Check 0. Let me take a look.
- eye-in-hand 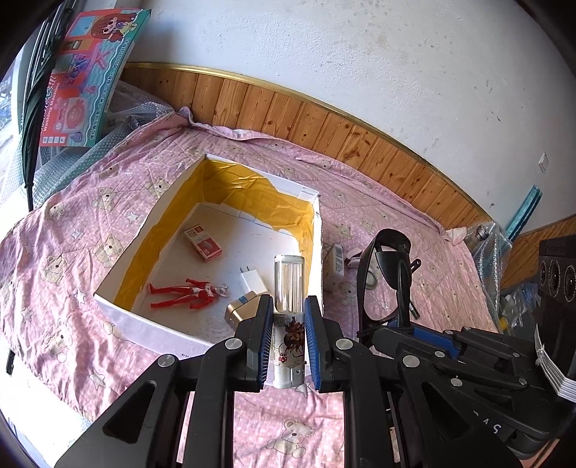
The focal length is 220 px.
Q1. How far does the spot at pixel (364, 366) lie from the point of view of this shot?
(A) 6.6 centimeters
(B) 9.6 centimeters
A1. (A)

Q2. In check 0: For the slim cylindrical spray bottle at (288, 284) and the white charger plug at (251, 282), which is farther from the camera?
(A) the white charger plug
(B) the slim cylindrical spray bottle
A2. (A)

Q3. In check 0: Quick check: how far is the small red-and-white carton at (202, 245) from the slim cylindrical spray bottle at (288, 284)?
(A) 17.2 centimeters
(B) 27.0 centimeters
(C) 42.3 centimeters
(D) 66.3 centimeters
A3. (B)

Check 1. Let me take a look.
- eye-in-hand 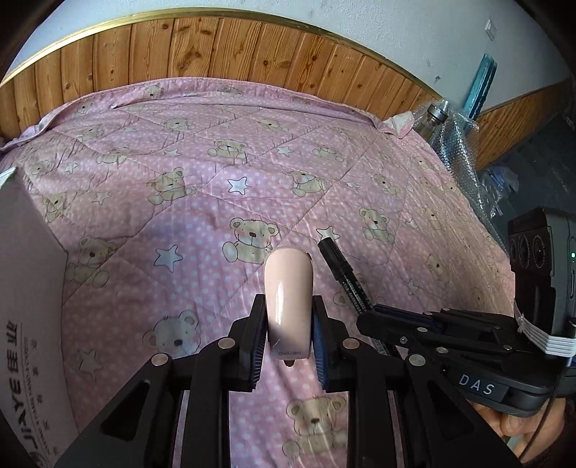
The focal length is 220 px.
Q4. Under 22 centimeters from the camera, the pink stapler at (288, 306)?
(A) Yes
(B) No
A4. (A)

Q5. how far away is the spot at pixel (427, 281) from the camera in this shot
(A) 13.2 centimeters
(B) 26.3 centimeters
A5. (B)

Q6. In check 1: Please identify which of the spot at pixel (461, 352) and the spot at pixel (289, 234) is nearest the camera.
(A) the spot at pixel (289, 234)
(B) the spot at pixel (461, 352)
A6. (B)

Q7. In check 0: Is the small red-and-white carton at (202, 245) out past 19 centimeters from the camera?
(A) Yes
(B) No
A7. (A)

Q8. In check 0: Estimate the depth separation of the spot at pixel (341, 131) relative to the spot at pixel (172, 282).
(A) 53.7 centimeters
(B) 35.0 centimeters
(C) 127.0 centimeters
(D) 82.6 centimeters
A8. (B)

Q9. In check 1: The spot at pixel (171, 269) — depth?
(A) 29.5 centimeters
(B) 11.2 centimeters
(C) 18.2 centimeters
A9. (C)

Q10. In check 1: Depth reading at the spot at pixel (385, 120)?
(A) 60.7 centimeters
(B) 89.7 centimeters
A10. (A)

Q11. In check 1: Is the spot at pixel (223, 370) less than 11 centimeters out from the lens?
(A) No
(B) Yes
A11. (B)

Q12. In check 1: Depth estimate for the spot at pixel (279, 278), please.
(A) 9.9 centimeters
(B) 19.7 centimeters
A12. (A)

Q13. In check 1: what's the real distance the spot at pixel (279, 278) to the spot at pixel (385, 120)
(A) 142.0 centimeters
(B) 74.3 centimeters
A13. (B)

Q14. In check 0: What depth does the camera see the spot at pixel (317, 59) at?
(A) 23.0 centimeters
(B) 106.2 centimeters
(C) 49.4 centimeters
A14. (C)

